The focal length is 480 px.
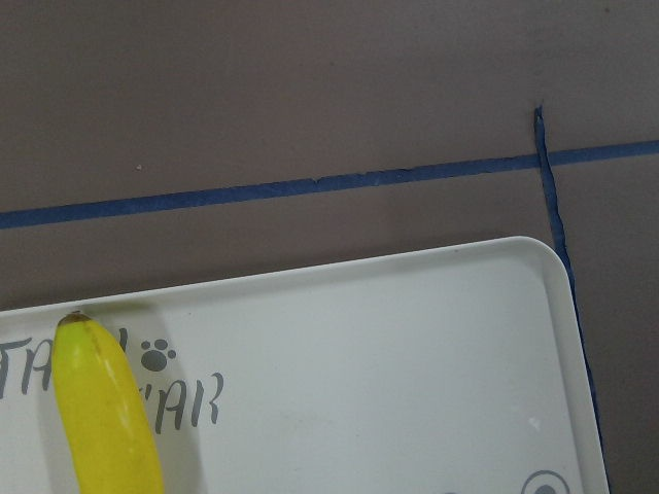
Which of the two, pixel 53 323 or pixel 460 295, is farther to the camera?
pixel 460 295

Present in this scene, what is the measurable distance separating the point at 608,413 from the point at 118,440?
31.3 cm

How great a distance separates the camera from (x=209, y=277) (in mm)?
297

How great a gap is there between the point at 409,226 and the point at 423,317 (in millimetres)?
61

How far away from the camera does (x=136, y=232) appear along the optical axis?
293 millimetres

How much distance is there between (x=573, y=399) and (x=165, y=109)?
329 millimetres

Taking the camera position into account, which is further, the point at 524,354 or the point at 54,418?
the point at 524,354

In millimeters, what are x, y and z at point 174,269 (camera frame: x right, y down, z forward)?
(-95, 12, 294)

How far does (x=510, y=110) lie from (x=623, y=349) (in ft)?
0.614

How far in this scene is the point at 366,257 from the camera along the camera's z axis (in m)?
0.314

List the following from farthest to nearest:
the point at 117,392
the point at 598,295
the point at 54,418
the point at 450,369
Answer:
the point at 598,295 → the point at 450,369 → the point at 54,418 → the point at 117,392

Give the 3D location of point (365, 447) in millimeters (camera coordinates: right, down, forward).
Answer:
(22, 123, 299)

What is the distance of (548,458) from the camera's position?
12.44 inches

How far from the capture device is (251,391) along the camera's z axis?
292 mm

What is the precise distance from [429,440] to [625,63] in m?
0.314

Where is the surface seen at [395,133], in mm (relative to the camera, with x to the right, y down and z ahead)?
(45, -79, 327)

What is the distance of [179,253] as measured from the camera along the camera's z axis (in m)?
0.295

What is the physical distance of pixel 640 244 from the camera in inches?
13.70

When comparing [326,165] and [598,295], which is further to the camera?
[598,295]

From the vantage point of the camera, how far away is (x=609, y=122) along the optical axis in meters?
0.354

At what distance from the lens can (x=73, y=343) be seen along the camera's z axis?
0.252m

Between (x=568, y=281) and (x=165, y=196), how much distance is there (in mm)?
275

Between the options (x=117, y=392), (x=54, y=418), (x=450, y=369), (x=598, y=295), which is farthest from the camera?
(x=598, y=295)
